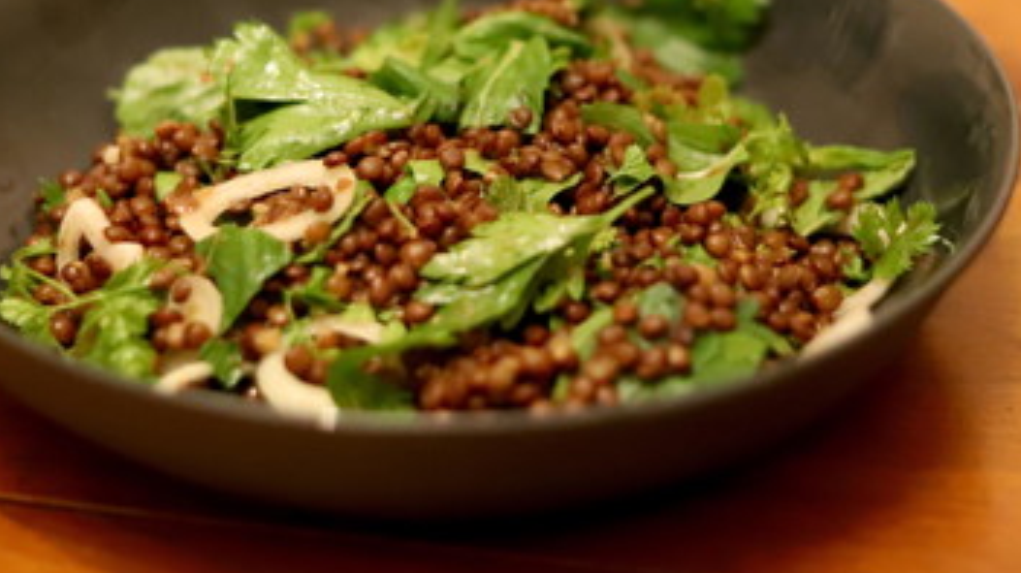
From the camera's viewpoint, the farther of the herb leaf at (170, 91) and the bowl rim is the herb leaf.
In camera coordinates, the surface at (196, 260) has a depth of 62.4 cm.
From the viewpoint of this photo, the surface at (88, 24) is 72.3 cm away.
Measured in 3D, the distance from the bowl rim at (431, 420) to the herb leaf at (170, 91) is 16.5 cm.
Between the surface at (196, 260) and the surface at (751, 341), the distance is 11.1 cm.
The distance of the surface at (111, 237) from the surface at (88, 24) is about 9.4 cm.
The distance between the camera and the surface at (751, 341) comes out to 60.2 cm.
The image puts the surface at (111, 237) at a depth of 64.1 cm.
